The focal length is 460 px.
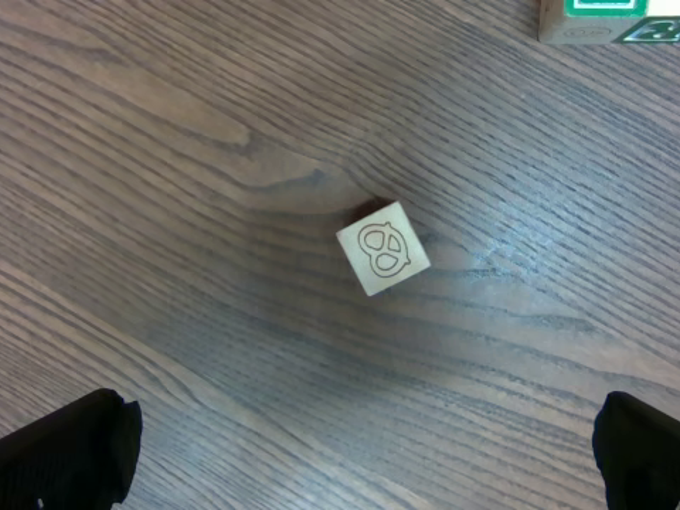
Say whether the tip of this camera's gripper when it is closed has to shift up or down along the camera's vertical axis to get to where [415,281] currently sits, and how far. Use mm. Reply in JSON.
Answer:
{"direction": "up", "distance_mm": 21}

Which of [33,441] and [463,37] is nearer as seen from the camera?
[33,441]

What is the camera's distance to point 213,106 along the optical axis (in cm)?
22.2

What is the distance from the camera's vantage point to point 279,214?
0.735ft

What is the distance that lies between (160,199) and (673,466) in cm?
22.2

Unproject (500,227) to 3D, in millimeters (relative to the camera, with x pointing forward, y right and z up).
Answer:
(213, 75, 13)

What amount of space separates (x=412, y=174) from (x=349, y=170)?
0.030 metres

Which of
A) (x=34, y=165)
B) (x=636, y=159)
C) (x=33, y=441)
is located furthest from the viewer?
(x=34, y=165)

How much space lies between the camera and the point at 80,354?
0.244 meters

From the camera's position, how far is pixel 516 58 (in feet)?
0.673

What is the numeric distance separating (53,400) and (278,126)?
18.9 centimetres

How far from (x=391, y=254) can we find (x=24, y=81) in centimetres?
20.3

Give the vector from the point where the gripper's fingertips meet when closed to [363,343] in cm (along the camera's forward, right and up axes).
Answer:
(13.1, 1.0, -0.9)

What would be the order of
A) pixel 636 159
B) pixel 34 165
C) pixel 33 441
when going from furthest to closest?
1. pixel 34 165
2. pixel 636 159
3. pixel 33 441

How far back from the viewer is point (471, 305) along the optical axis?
0.717ft

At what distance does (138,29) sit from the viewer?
0.222 metres

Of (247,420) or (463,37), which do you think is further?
(247,420)

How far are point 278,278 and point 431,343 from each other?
0.266ft

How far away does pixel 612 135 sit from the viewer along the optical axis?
0.669 feet

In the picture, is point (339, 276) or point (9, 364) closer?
point (339, 276)

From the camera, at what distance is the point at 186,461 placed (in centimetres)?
24.4

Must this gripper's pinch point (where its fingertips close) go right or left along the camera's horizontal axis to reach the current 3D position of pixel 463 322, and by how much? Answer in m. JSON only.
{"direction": "right", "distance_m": 0.058}

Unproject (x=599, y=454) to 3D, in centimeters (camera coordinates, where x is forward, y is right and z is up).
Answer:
(9.1, 5.3, -4.0)

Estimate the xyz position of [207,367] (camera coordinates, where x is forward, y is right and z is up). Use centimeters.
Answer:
(23.7, -6.8, -5.8)

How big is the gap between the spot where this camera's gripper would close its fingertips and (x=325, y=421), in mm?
147

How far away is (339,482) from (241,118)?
189mm

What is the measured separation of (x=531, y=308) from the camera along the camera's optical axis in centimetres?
21.5
